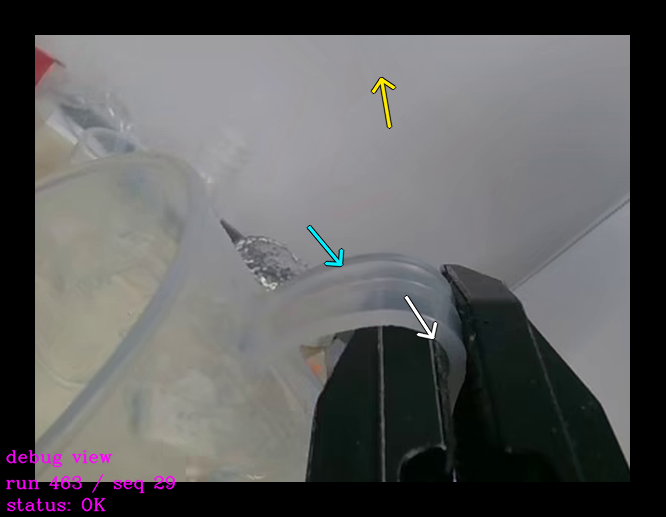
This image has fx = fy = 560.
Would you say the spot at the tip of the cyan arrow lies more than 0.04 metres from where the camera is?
yes
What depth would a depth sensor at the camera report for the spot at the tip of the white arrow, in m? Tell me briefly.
Around 0.073 metres.
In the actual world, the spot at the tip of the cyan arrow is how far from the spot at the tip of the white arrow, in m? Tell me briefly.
Best guess: 0.018 metres.
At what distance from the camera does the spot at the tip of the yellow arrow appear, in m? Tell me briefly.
The depth is 0.695 metres.
